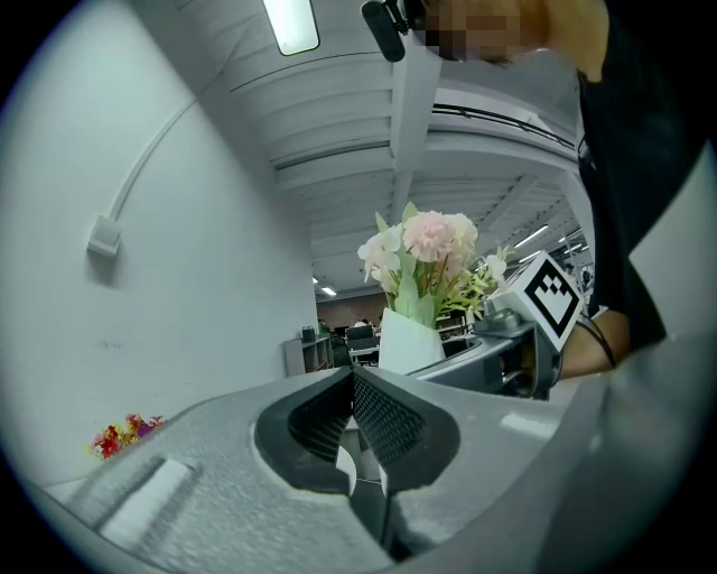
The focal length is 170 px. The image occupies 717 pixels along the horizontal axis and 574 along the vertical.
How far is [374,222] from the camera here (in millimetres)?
2533

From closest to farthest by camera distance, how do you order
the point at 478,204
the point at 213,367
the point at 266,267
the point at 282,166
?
the point at 213,367 < the point at 266,267 < the point at 282,166 < the point at 478,204

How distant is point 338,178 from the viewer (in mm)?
1606

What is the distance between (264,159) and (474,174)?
2361 millimetres

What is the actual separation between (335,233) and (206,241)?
2.197 metres

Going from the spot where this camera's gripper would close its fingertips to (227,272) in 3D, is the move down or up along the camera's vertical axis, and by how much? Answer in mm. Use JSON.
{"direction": "up", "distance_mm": 122}

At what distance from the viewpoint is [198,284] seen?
0.528 meters

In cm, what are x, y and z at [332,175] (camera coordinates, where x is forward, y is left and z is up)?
(133.4, 22.0, 99.1)

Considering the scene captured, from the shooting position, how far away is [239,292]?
77.1 centimetres

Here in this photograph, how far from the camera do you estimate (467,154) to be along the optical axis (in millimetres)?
1140

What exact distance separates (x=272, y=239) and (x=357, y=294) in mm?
3487

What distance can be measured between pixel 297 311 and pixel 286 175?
4.144 feet

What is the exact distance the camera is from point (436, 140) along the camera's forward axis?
1.123 m

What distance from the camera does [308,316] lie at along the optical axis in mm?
1715

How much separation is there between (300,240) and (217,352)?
1.538 m

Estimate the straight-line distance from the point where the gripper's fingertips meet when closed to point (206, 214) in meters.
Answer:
0.915

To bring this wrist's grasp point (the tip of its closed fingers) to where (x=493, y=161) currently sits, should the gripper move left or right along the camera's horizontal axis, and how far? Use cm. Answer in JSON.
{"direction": "right", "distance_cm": 137.9}

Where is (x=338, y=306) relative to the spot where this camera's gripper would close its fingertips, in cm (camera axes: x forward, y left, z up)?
(451.9, 50.8, -49.3)

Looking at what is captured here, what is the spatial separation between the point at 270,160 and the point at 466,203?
2.754 metres

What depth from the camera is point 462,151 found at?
1.122 meters

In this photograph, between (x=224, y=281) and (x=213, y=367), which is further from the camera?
(x=224, y=281)

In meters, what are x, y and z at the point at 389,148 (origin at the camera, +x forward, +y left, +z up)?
(1.278, -0.296, 1.268)

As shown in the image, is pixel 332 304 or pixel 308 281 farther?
pixel 332 304

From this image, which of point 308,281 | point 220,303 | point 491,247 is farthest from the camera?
point 491,247

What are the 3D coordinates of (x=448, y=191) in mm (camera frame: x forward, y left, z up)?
(1982, -1265, 1324)

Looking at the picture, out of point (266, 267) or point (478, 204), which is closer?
point (266, 267)

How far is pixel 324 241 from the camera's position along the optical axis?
9.220 feet
